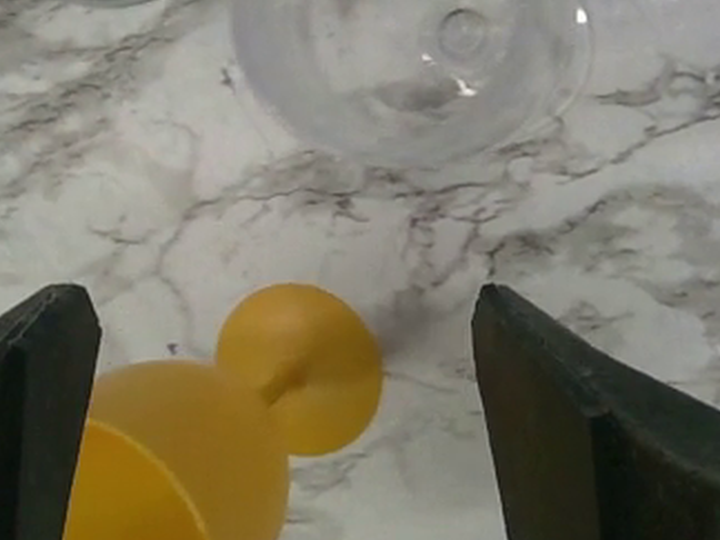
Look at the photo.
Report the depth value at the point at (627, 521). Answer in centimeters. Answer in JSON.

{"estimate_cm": 8}

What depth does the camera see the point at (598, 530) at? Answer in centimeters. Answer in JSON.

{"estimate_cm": 9}

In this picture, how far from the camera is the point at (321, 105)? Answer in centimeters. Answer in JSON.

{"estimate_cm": 35}

